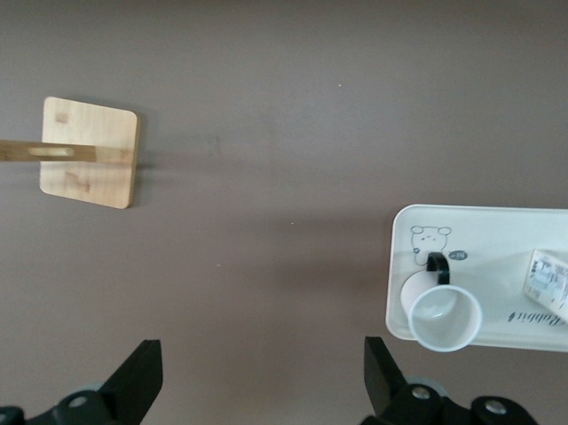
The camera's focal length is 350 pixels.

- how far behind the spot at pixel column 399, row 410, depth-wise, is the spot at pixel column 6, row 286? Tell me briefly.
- Around 21.0 inches deeper.
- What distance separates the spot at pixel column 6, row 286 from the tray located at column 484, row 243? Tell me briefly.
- The distance is about 32.6 inches.
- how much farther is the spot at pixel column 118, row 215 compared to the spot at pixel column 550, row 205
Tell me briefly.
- 3.2 inches, approximately.
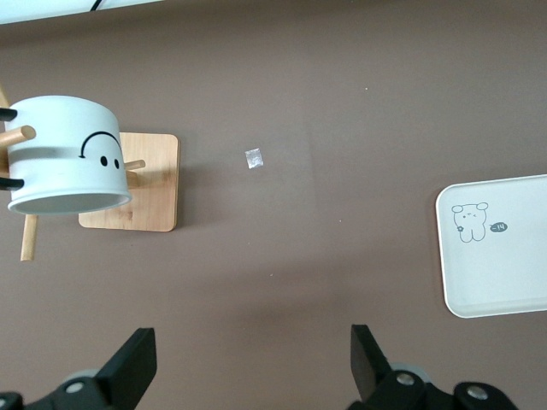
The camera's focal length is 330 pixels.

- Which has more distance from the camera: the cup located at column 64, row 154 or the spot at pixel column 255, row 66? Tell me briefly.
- Probably the spot at pixel column 255, row 66.
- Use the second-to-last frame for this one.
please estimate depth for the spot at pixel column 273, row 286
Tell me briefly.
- Estimated at 22.4 inches.
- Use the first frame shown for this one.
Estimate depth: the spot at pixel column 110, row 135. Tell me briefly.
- 21.6 inches from the camera.
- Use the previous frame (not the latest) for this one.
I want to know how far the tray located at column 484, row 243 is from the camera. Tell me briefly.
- Its depth is about 20.4 inches.
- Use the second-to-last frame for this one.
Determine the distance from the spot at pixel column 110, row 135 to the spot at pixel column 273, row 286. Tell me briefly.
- Close to 14.1 inches.
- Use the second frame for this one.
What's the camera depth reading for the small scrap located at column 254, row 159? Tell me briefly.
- Close to 21.5 inches.
